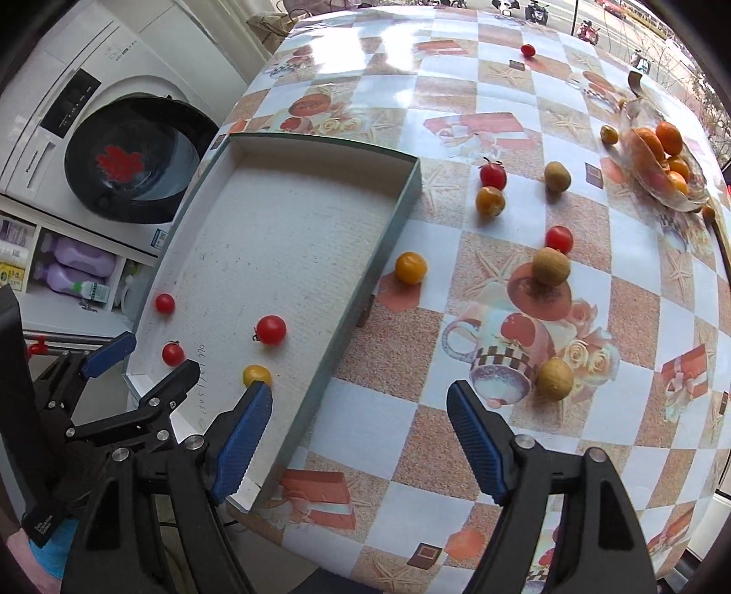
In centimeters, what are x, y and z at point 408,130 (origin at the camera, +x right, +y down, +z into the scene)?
(4.5, -16.4, 21.4)

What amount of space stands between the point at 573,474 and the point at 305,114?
35.6 cm

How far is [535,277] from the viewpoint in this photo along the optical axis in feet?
0.556

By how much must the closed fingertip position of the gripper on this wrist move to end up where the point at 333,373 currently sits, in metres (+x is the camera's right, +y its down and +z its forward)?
(-0.019, 0.008, 0.069)

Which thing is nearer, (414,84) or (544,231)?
(544,231)

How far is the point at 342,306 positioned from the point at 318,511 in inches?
6.49

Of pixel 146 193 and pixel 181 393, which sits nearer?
pixel 181 393

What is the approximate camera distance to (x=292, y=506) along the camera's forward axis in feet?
0.609

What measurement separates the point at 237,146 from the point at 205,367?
0.230 meters

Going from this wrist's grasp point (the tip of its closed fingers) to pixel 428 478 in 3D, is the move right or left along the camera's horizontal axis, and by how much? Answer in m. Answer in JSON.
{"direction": "right", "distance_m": 0.048}

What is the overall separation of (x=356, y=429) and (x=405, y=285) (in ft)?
0.356

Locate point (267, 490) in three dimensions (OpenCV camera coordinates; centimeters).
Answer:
(-6.7, 13.1, 16.9)

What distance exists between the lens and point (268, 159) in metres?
0.247

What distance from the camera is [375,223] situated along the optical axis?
0.204 m

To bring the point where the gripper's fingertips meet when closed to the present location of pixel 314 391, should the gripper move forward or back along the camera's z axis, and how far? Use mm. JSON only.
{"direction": "forward", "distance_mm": 42}

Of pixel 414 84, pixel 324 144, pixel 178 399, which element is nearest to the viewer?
pixel 178 399

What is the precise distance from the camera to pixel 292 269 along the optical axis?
0.214 metres

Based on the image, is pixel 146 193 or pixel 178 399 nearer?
pixel 178 399

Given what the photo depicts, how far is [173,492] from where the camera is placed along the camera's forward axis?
0.051 meters

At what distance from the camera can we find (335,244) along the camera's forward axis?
0.209 meters

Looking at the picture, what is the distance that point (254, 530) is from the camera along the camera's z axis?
0.189 metres

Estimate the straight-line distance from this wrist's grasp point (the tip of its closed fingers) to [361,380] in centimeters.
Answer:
6.4

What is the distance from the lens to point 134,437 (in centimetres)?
9.7

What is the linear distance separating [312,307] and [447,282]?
9.8cm

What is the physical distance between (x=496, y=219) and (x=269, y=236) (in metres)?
0.184

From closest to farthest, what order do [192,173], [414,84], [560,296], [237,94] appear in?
1. [560,296]
2. [414,84]
3. [192,173]
4. [237,94]

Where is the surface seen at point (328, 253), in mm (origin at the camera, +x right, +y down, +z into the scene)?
(-23, -45, 209)
